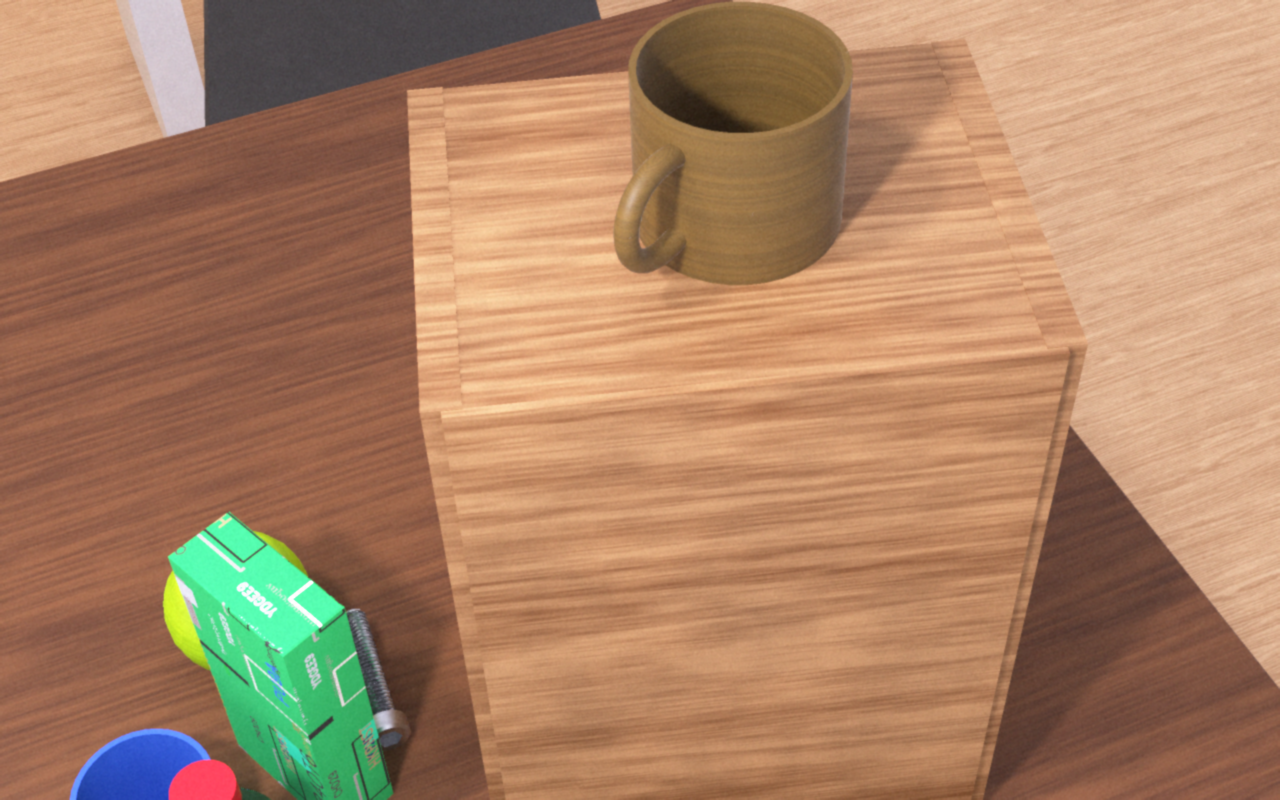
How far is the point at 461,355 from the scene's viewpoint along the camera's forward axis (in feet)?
2.247

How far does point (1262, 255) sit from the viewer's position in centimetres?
231.6

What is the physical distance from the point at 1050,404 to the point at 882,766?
273 millimetres

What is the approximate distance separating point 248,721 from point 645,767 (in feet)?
0.737

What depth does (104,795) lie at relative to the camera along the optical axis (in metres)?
0.909

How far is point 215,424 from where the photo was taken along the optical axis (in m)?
1.154

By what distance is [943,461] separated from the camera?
717 millimetres

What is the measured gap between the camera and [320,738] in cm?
87.7

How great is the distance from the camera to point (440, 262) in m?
0.721

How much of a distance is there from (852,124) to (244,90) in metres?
1.229

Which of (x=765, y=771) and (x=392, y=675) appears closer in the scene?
(x=765, y=771)

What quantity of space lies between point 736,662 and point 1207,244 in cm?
171.7

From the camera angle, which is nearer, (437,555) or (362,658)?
(362,658)

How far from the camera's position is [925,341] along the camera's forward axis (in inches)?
26.89

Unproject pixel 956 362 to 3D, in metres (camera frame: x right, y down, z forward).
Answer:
(0.123, -0.015, 0.675)

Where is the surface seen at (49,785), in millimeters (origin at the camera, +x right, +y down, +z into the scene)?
(-330, 215, 974)

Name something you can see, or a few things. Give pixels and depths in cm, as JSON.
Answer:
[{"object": "mug", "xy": [735, 179], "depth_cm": 66.6}, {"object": "box", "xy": [282, 665], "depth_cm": 82.5}]

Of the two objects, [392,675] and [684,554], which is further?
[392,675]
